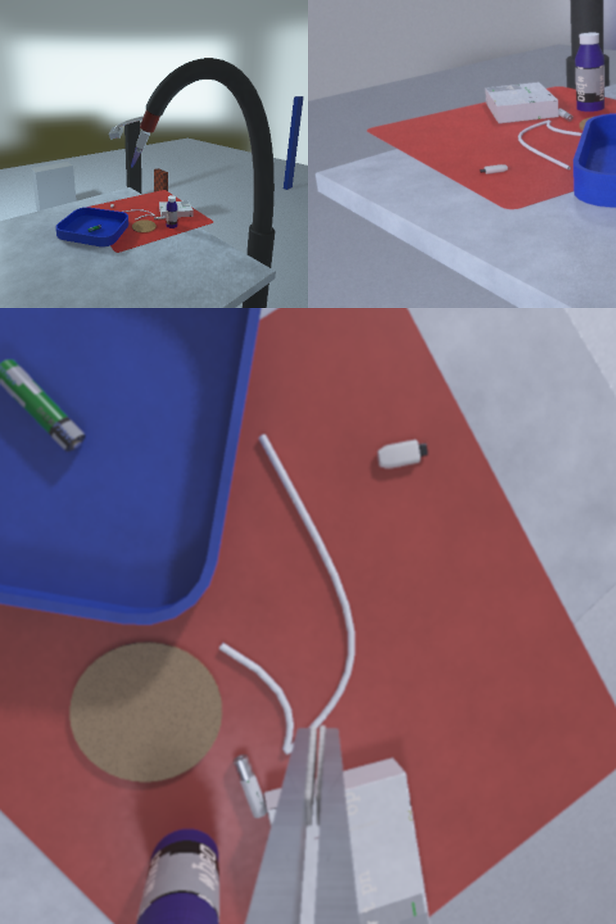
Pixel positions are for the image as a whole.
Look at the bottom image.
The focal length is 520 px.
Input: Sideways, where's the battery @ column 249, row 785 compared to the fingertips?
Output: 5.8 cm to the left.
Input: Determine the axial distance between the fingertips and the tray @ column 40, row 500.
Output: 20.0 cm.
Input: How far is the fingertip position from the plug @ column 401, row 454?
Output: 26.1 cm.
